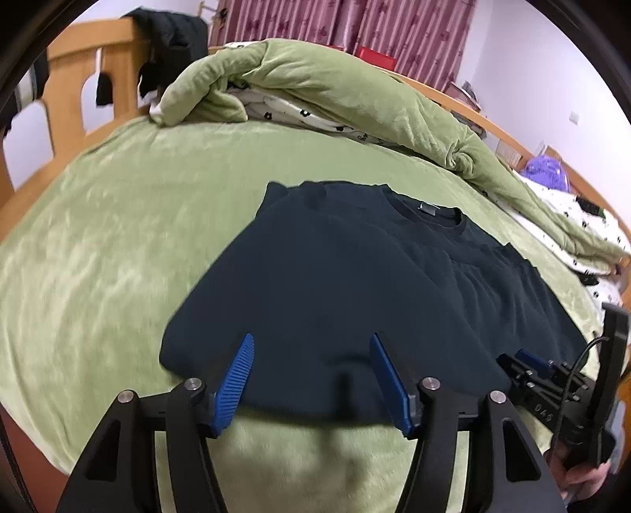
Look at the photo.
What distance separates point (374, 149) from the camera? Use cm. Roughly 57.0 centimetres from the viewpoint.
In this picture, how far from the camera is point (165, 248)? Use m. 0.228 metres.
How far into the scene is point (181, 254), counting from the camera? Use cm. I'd estimate 22.7 centimetres.
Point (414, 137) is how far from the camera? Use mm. Roughly 555 millimetres.
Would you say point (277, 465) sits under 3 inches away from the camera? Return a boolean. false
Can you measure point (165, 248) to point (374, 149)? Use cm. About 56.2 centimetres.
